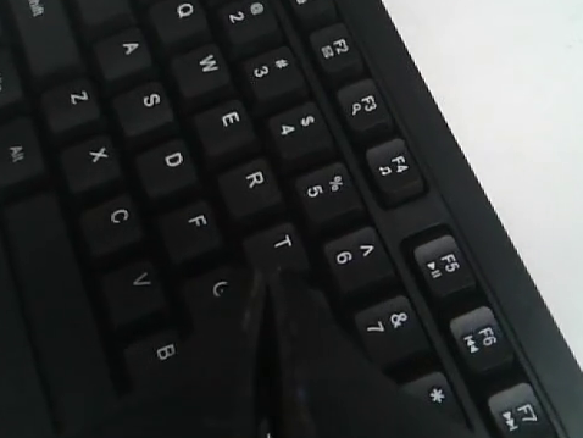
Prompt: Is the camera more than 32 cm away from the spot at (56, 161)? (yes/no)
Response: No.

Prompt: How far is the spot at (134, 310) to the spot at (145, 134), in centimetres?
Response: ~4.8 cm.

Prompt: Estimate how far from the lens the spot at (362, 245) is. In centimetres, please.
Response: ~15.8 cm.

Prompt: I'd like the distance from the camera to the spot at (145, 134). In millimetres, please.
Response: ~166 mm.

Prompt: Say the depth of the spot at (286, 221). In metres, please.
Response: ~0.161 m.

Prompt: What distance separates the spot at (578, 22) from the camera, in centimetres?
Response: ~19.3 cm.

